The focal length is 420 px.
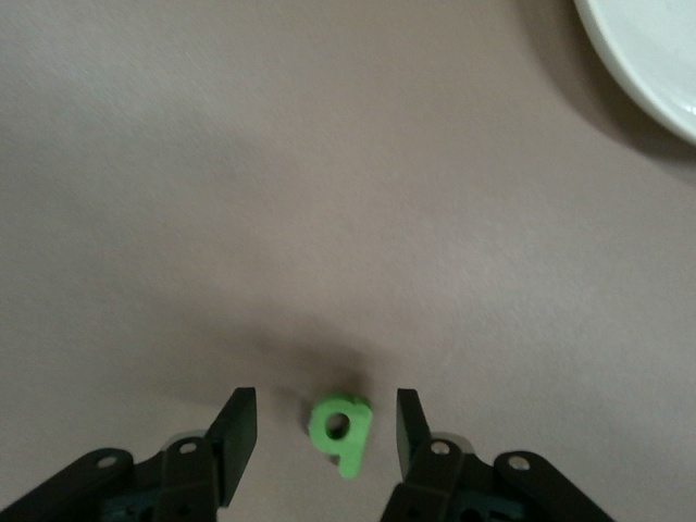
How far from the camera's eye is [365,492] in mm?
181

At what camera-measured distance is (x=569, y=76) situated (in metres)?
0.17

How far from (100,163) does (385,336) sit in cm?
13.0

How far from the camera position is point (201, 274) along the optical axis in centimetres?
16.6

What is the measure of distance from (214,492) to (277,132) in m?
0.12

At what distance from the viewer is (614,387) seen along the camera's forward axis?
0.18m

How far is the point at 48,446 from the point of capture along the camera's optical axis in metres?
0.17

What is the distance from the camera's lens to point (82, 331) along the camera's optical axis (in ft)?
0.54

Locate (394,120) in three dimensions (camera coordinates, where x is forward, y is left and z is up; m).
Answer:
(0.165, -0.017, 0.057)

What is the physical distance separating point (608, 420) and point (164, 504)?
18.3cm

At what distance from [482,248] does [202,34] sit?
137 mm

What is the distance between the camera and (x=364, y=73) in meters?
0.16

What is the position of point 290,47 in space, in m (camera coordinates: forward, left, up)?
(0.160, 0.023, 0.083)

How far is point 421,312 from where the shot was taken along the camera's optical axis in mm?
175

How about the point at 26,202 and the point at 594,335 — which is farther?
the point at 594,335

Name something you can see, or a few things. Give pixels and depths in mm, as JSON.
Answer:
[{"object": "small green letter", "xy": [338, 432], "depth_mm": 174}]
